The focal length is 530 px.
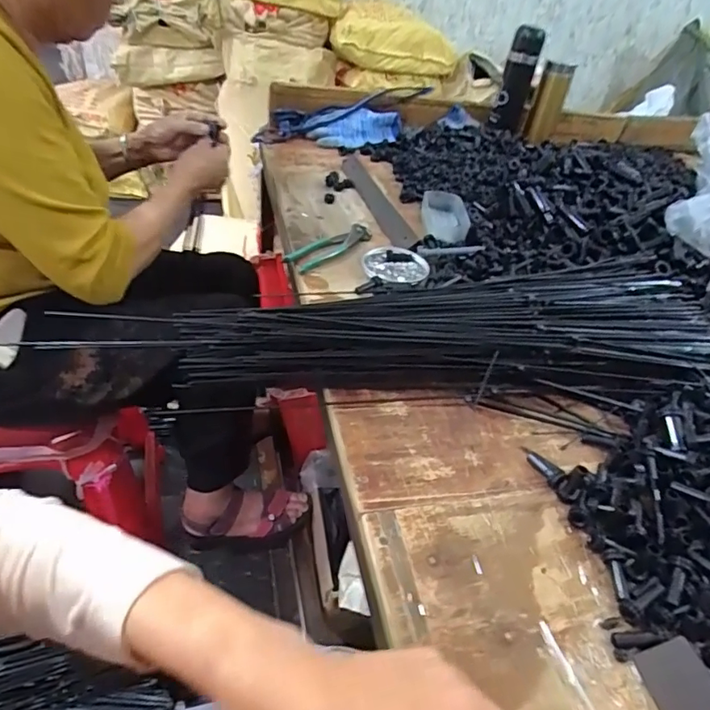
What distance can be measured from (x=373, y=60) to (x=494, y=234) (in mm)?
1370

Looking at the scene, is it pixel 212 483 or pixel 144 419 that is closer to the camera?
pixel 212 483

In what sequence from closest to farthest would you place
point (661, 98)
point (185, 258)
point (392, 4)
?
point (185, 258)
point (661, 98)
point (392, 4)

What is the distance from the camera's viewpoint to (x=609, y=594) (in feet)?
1.363

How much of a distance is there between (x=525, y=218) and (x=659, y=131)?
0.632 metres

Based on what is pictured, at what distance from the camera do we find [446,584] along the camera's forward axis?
1.343ft

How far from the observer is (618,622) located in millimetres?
398

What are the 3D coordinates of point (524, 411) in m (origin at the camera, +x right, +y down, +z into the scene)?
(0.176, 0.059, 0.551)

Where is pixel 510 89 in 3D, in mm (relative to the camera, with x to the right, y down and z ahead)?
(309, -529, 1051)

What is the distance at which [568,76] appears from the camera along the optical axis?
3.412 ft

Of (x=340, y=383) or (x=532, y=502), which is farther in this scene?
(x=340, y=383)

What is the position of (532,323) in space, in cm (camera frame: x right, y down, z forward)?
(19.2, -3.4, 57.2)

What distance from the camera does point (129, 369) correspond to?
76.1 centimetres

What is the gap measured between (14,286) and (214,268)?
1.120 feet

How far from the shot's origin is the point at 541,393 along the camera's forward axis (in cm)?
56.4

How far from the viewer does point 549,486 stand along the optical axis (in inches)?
19.22

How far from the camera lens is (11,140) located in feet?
1.836

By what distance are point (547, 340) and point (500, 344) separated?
0.052 m

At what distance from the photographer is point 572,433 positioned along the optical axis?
537 millimetres

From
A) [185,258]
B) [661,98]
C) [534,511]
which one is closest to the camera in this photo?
[534,511]

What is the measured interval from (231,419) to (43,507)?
60.0 centimetres

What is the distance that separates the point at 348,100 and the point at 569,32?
1.947 metres

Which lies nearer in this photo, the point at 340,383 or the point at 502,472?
the point at 502,472
